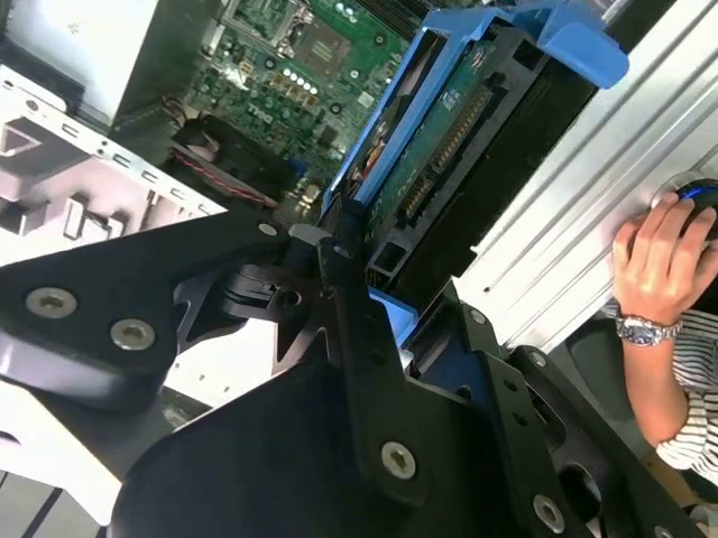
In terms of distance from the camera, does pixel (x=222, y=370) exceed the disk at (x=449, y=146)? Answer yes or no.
Yes.

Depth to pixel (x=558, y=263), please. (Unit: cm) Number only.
54.2

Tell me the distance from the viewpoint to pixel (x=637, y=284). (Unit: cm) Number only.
49.4

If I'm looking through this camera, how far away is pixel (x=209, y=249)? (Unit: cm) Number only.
9.8

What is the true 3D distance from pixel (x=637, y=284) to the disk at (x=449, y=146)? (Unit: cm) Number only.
47.8

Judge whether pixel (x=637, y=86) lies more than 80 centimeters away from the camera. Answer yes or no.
No.

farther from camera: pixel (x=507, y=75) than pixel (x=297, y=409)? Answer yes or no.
Yes.

